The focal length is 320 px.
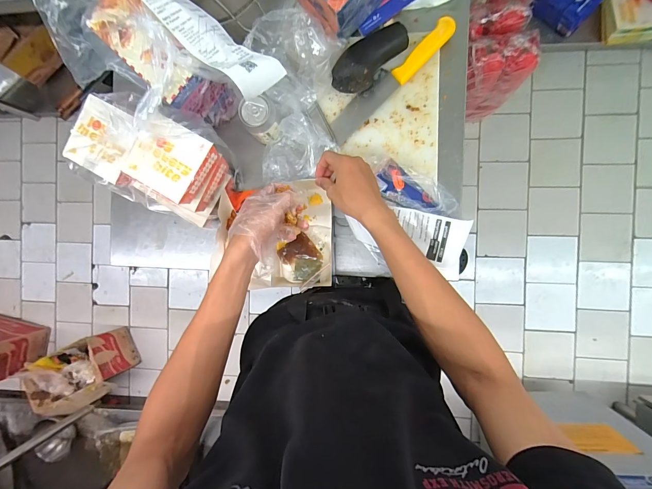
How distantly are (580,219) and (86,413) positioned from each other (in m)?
2.38

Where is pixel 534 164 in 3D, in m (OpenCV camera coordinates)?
(0.925, -0.353, 1.404)

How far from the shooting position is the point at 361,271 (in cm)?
60.7

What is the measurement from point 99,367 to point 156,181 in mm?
1324

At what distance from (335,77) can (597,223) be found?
143.4 cm

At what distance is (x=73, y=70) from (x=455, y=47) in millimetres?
816

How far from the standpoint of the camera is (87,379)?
4.720ft

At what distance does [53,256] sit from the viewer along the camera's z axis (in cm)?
168.3

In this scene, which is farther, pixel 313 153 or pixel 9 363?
pixel 9 363

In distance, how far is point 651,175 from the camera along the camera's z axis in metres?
1.37

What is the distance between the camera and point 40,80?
143.2cm

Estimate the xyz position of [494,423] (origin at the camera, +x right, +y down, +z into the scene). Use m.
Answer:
(0.165, 0.175, 0.310)

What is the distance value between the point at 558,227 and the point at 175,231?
1.52 meters

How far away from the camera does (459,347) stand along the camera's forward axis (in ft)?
1.24

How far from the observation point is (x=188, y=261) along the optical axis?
2.123 ft

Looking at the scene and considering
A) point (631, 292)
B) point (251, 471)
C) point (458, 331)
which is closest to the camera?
point (251, 471)

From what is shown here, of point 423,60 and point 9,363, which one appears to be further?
point 9,363

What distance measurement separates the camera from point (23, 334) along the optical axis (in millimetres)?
1587

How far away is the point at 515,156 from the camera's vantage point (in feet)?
4.63

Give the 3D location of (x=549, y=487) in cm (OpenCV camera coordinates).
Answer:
(16.7, 18.2, 23.7)

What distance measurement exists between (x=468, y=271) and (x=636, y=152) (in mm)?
891

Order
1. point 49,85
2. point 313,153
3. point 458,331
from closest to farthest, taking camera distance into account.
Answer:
point 458,331, point 313,153, point 49,85

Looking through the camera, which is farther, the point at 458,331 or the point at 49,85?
the point at 49,85
